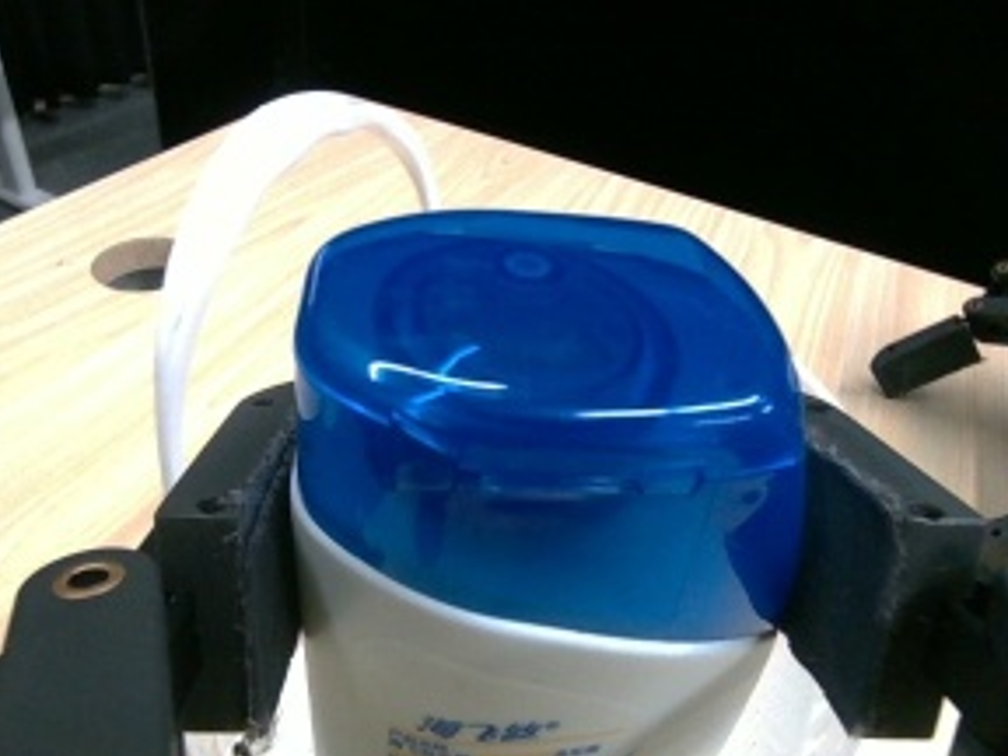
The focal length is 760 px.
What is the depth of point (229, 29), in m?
1.431
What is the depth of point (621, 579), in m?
0.070
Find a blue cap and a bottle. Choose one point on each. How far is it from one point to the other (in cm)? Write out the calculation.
Blue cap: pixel (551, 400), depth ≈ 6.5 cm
Bottle: pixel (547, 481), depth ≈ 6.5 cm
Offset in the image plane ≈ 0.7 cm
Depth offset = 6.5 − 6.5 = 0.0 cm
Total distance = √(offset in the image plane² + depth offset²) = √(0.7² + 0.0²) = 0.7 cm
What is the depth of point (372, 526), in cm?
7.0
